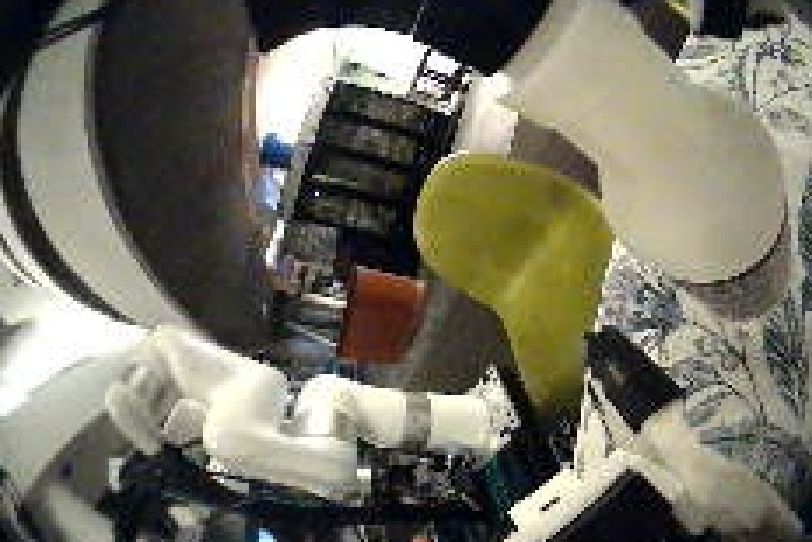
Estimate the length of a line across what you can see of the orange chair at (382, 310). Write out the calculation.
Actual size ≈ 98.8 cm
Edges: (371, 361), (390, 275)
Size in the image = √((390 - 371)² + (361 - 275)²) = 88 px
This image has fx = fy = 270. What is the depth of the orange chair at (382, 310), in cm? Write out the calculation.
Distance = focal length · actual size / size in the image = 270 · 98.8 / 88 = 303.1 cm
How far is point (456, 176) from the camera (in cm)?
68.9
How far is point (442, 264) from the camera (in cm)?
83.6
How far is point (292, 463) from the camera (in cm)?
25.7
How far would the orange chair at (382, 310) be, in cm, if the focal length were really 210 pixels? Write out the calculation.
Distance = focal length · actual size / size in the image = 210 · 98.8 / 88 = 235.8 cm
